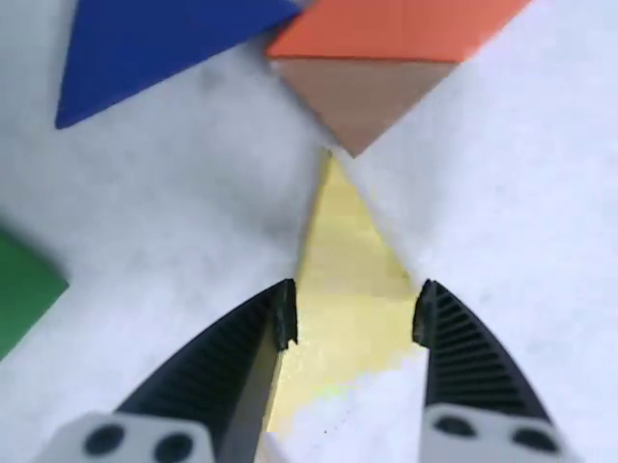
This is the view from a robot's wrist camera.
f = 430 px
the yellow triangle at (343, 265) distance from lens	131 mm
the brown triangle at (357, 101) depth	111 mm
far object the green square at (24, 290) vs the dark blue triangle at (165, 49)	The green square
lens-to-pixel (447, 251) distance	131 mm
